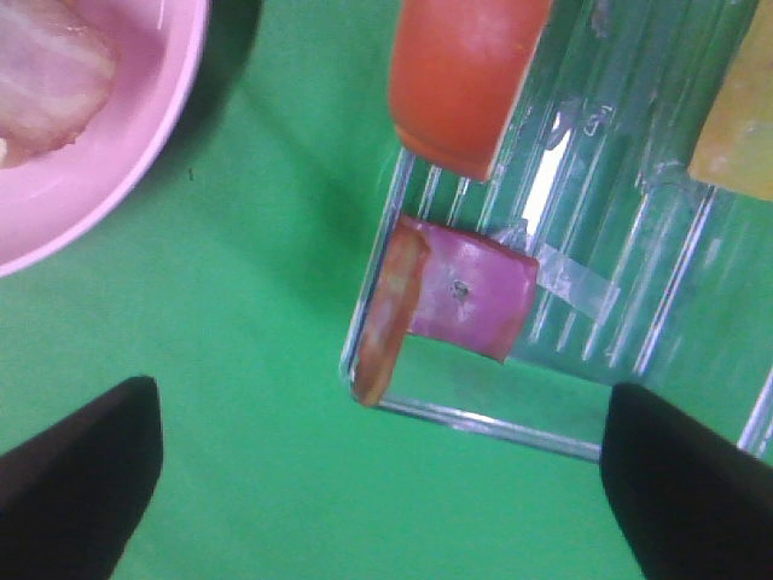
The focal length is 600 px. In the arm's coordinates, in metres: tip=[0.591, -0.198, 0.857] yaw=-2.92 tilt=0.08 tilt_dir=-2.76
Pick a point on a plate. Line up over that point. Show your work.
Plate: pixel (54, 196)
Where the gripper would land: (376, 359)
Offset right in the image ≈ -0.098 m
Offset up in the image ≈ 0.023 m
Image right, in the arm's axes = (cos(yaw), sin(yaw)) = (cos(-2.92), sin(-2.92)) = (-0.976, -0.220)
Image up, in the arm's axes = (-sin(yaw), cos(yaw)) = (0.220, -0.976)
Move = offset right × image right + offset up × image up = -0.098 × (-0.976, -0.220) + 0.023 × (0.220, -0.976) = (0.101, -0.001) m
New position = tip + move = (0.591, -0.198) + (0.101, -0.001) = (0.692, -0.199) m
Length of the move = √(0.101² + (-0.001)²) = 0.101 m
Lined up already (within 0.02 m)? 0.101 ≥ 0.02, so no
